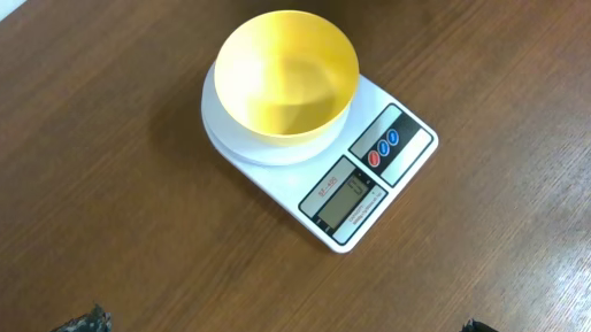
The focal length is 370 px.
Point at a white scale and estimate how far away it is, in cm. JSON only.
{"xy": [336, 178], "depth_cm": 34.8}
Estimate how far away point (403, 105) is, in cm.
38.8
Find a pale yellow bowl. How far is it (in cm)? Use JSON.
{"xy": [286, 70], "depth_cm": 35.5}
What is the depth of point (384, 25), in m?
0.416
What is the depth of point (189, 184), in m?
0.376
